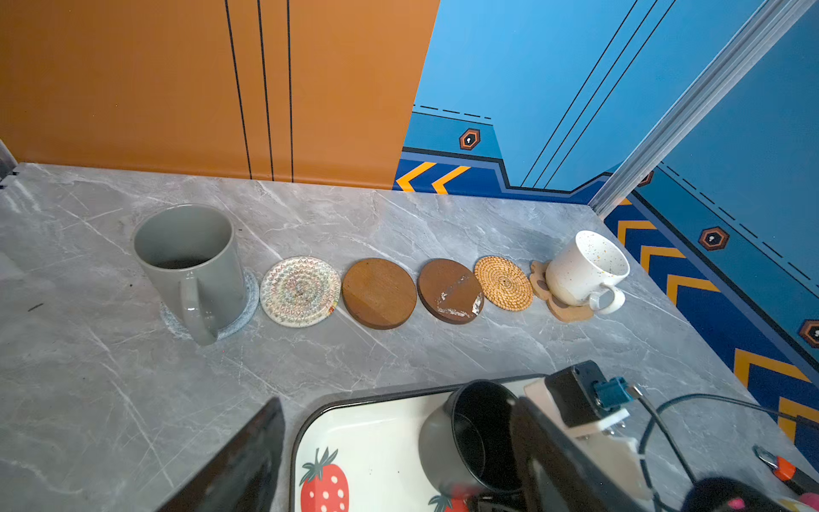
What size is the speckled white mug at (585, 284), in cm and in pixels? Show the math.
Actual size ≈ 12.1 cm
Opposite edges: (567, 304), (618, 248)
Size in the image = √((618 - 567)² + (304 - 248)²) = 76 px
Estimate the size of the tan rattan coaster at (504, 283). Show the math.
Actual size ≈ 10.3 cm
Opposite edges: (491, 256), (518, 311)
Size in the image = √((518 - 491)² + (311 - 256)²) = 61 px
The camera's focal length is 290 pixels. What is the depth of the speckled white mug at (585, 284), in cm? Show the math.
Depth = focal length × actual size / size in the image = 290 × 12.1 / 76 = 46.2 cm
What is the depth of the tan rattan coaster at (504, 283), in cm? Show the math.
Depth = focal length × actual size / size in the image = 290 × 10.3 / 61 = 49.0 cm
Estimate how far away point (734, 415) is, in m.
0.45
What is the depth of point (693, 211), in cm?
61.5
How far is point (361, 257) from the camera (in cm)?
46.2
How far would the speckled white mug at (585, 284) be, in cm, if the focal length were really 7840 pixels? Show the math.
Depth = focal length × actual size / size in the image = 7840 × 12.1 / 76 = 1248.2 cm
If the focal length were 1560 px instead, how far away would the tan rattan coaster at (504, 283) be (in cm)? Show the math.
Depth = focal length × actual size / size in the image = 1560 × 10.3 / 61 = 263.4 cm
